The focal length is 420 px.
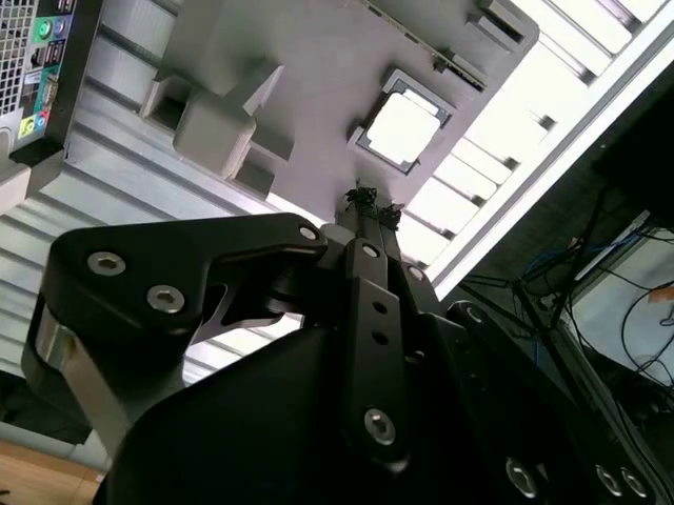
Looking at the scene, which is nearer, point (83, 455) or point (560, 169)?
point (560, 169)

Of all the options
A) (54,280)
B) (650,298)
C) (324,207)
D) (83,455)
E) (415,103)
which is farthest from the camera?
(650,298)

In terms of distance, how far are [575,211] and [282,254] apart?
141.4 centimetres

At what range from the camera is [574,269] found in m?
1.151

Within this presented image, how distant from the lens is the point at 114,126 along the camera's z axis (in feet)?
1.081

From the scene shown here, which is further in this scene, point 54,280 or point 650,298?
point 650,298

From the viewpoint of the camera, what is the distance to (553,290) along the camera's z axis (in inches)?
54.17

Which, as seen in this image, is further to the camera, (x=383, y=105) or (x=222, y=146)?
(x=383, y=105)

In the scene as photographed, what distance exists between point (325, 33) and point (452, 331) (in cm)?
25.5

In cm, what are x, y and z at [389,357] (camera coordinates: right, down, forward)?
(1.0, 2.0, 7.9)

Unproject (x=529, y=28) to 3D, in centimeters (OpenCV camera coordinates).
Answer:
(12.3, -14.1, 26.3)

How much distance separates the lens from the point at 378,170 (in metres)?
0.338

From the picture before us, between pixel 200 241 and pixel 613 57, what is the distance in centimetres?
33.7

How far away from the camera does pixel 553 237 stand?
1337 mm

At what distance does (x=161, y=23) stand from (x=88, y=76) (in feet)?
0.235

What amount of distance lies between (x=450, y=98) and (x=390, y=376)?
0.910ft

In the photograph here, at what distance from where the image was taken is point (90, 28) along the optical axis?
10.89 inches

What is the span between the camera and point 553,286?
136.0 centimetres

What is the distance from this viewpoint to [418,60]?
29.3cm

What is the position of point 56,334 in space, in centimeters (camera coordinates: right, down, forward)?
(-5.0, 1.5, 7.5)

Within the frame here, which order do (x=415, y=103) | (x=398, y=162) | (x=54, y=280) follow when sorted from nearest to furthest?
(x=54, y=280), (x=415, y=103), (x=398, y=162)

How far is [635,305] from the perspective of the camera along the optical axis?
4.306ft

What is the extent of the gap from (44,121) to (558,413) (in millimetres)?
363
